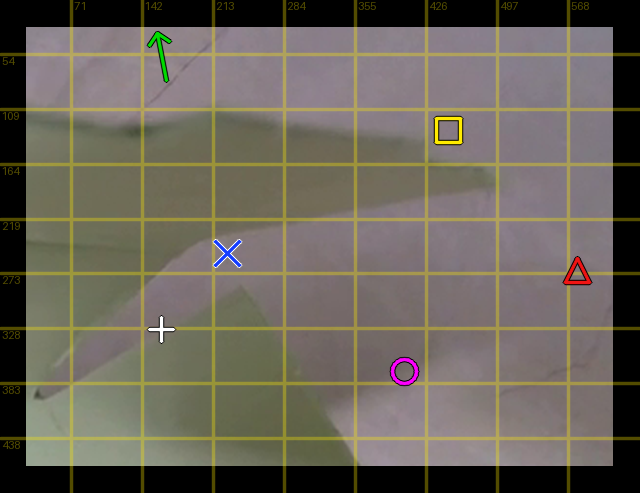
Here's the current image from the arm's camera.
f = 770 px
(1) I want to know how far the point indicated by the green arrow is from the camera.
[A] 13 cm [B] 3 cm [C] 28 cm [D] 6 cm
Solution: [A] 13 cm
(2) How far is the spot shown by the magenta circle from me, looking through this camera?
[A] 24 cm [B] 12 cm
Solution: [B] 12 cm
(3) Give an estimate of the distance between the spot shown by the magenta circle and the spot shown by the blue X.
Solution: 4 cm
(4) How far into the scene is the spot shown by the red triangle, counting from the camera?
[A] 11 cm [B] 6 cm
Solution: [A] 11 cm
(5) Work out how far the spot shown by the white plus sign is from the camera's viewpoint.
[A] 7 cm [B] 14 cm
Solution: [B] 14 cm
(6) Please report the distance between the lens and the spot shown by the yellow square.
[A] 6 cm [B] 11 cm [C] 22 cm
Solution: [B] 11 cm
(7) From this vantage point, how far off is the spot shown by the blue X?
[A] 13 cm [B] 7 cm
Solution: [A] 13 cm
